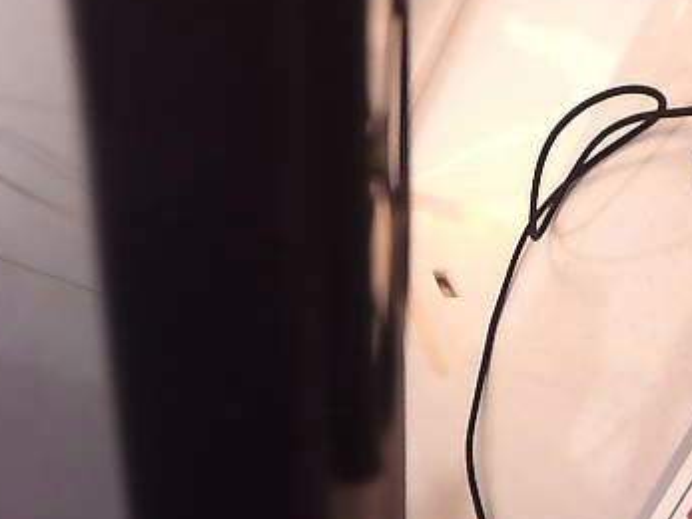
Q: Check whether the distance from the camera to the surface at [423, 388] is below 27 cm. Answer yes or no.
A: no
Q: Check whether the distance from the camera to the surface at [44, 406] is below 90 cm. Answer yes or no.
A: no
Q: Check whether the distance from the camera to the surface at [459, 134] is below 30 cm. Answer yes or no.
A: no
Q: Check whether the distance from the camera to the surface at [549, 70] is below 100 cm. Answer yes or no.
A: yes
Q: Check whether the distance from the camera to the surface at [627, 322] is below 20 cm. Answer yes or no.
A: no
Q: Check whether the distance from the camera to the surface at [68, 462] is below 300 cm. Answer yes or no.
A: yes
